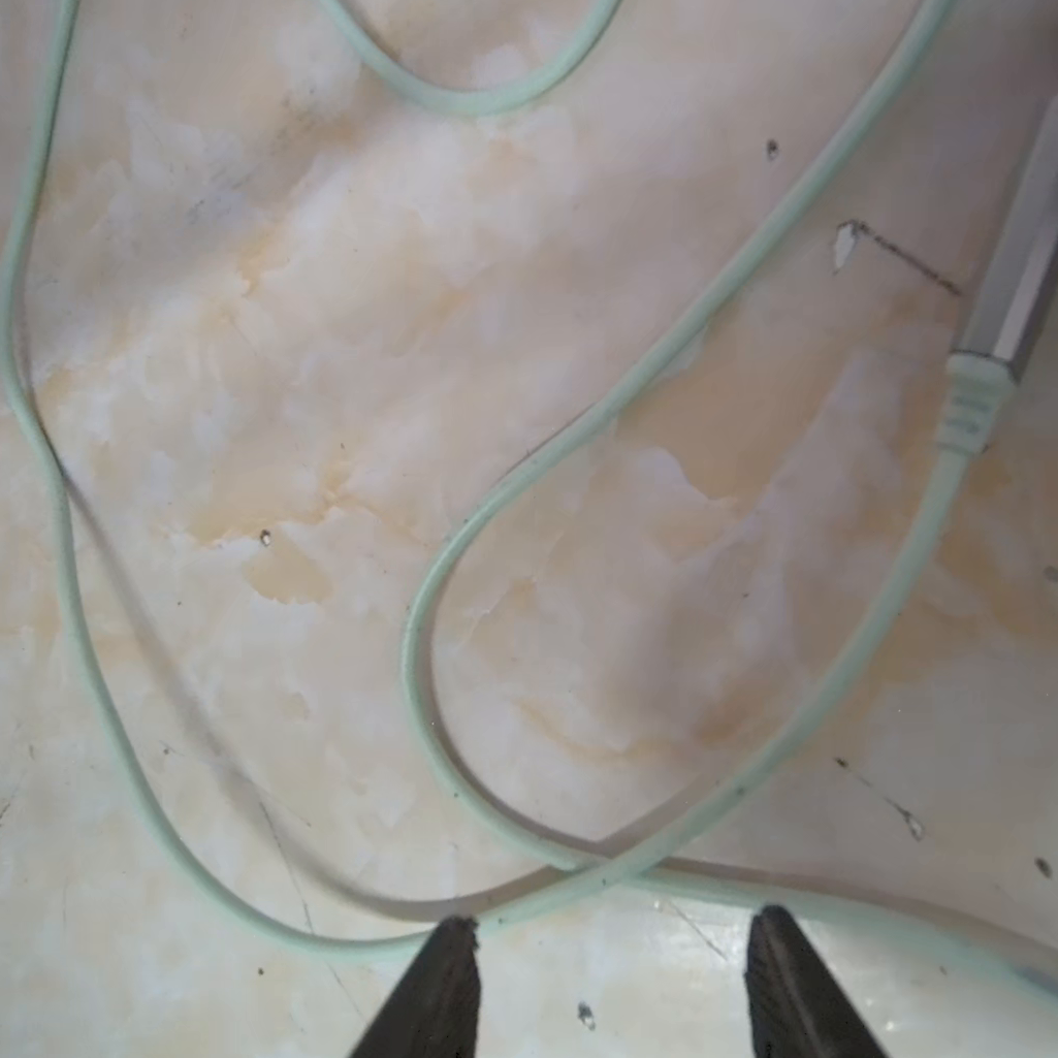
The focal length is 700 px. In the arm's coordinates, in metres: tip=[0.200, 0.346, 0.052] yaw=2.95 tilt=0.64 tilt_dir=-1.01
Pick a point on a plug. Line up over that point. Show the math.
Plug: pixel (1030, 232)
Spot straight below the gripper: (698, 834)
Error right in the image: about 0.053 m
Error up in the image: about 0.097 m
Image right, in the arm's axes = (cos(yaw), sin(yaw)) = (cos(2.95), sin(2.95)) = (-0.982, 0.190)
Image up, in the arm's axes = (-sin(yaw), cos(yaw)) = (-0.190, -0.982)
Move = error right * image right + error up * image up = 0.053 * (-0.982, 0.190) + 0.097 * (-0.190, -0.982) = (-0.070, -0.085) m
Goal = tip + move = (0.200, 0.346) + (-0.070, -0.085) = (0.130, 0.261) m
Distance to move = sqrt((-0.070)^2 + (-0.085)^2) = 0.110 m
Lined up before the move (within 0.02 m)? 0.110 >= 0.02, so no
